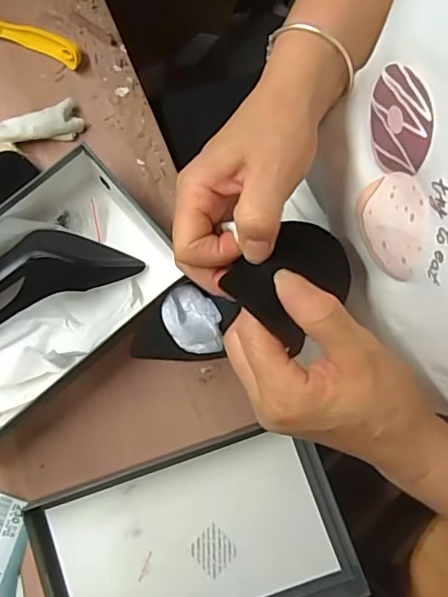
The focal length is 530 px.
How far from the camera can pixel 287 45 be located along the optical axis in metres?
0.304

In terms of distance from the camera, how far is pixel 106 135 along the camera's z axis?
61.2cm

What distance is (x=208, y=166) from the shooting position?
282 millimetres

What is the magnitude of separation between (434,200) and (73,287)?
1.220 feet

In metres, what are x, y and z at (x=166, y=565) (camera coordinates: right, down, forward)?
(-0.065, 0.277, 0.555)

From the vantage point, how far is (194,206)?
11.16 inches

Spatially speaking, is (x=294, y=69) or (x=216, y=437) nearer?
(x=294, y=69)

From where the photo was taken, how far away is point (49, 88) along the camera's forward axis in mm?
610

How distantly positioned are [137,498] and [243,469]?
0.384ft

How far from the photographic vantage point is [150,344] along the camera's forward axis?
1.776 feet

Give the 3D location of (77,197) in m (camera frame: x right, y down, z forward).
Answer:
(-0.174, -0.119, 0.589)

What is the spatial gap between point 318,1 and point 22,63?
441mm

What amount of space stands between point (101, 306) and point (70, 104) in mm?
249

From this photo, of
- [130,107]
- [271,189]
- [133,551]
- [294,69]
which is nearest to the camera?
[271,189]

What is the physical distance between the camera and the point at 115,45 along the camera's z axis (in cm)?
63.0

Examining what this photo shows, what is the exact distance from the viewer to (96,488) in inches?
21.85

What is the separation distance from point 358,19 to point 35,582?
587 millimetres

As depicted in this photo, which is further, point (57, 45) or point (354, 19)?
point (57, 45)

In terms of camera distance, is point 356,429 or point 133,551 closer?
point 356,429

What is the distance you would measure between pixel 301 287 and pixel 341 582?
425mm

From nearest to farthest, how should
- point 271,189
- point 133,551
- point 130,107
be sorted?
1. point 271,189
2. point 133,551
3. point 130,107

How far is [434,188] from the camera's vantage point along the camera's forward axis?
0.264 m

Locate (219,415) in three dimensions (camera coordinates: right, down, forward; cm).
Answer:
(-1.0, 12.7, 58.4)
